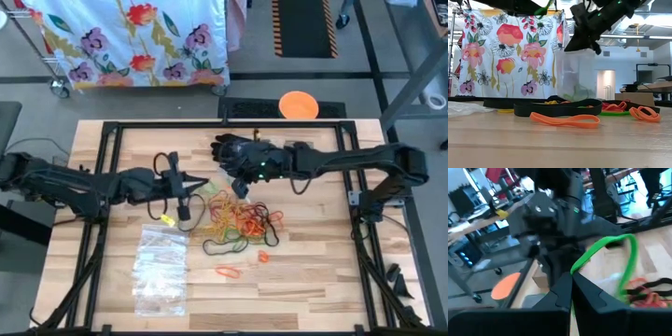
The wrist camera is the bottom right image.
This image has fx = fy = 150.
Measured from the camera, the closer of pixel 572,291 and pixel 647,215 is pixel 572,291.
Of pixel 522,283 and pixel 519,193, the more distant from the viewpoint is pixel 519,193.
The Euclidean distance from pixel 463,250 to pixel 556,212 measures 3517 mm.
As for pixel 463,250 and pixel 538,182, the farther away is pixel 463,250.
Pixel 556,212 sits 200 mm from the camera.
